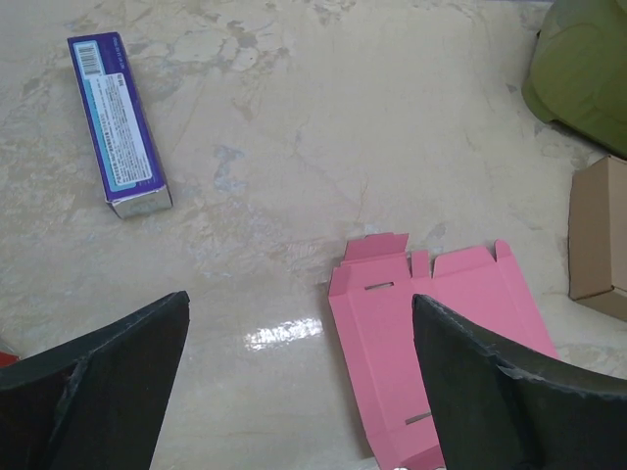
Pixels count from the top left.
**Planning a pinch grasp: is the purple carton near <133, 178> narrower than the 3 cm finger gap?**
no

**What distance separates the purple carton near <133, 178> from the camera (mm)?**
329 mm

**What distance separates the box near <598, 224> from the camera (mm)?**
428 mm

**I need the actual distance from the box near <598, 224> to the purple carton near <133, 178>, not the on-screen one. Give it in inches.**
19.2 in

